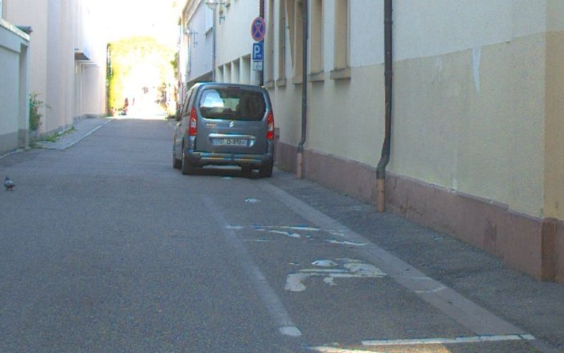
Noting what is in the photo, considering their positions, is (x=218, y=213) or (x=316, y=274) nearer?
(x=316, y=274)

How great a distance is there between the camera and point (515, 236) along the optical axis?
903 cm

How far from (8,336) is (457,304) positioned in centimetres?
289

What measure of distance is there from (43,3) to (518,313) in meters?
33.0

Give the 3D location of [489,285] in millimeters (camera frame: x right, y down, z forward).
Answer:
(1487, 745, 8282)

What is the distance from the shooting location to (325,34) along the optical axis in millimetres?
19903

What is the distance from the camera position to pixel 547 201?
8.35 m

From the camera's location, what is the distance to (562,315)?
701 centimetres

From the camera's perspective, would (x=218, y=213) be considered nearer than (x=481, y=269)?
No

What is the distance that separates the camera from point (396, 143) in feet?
46.4

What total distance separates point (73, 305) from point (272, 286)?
4.82ft

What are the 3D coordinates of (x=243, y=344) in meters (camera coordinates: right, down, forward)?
(-0.20, 0.85, 6.37)

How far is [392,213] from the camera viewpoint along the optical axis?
45.7 feet

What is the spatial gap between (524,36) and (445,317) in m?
2.65

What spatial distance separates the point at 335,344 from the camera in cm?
637

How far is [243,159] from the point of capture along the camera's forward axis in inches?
902

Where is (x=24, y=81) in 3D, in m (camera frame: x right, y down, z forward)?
(-7.03, -2.50, 32.70)

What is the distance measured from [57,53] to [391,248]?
33051 millimetres

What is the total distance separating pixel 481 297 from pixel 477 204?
2.52m

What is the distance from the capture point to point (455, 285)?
335 inches
